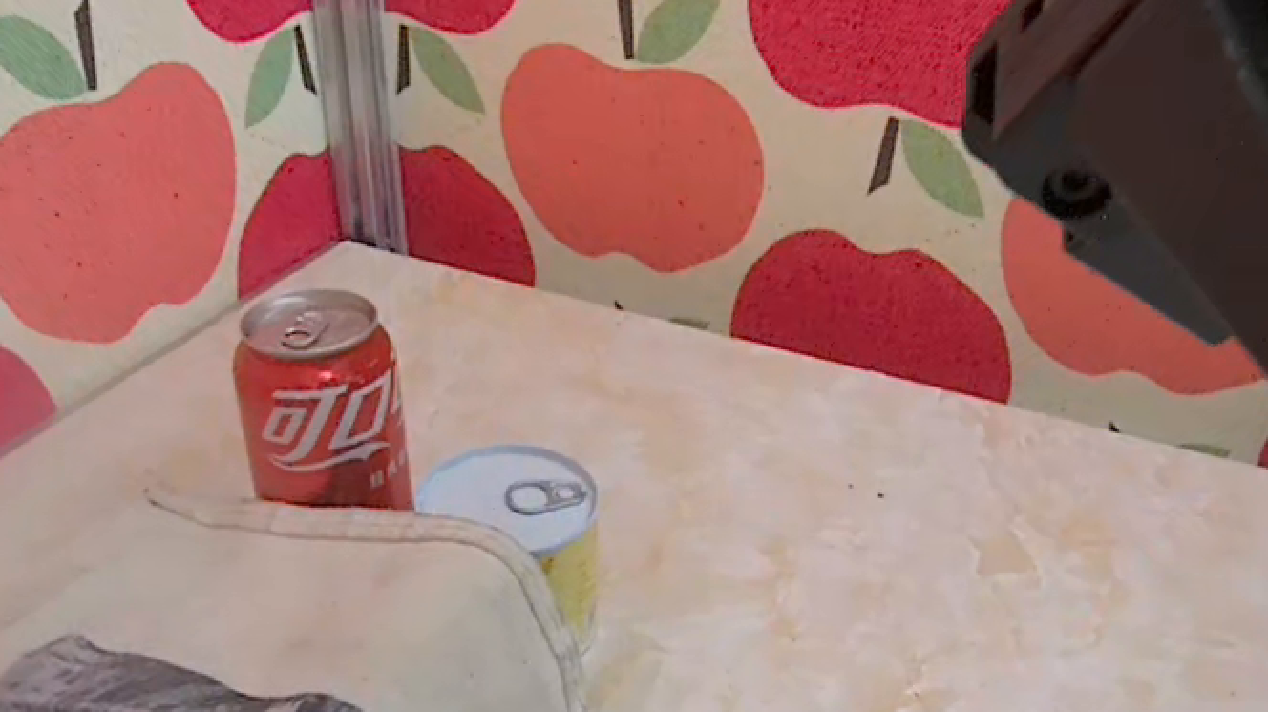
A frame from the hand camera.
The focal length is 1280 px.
Teleop here, how wide is the red can so I can set the jaws, in cm? Roughly is fine. 6
i need the depth for the red can
[cm] Roughly is fine. 51
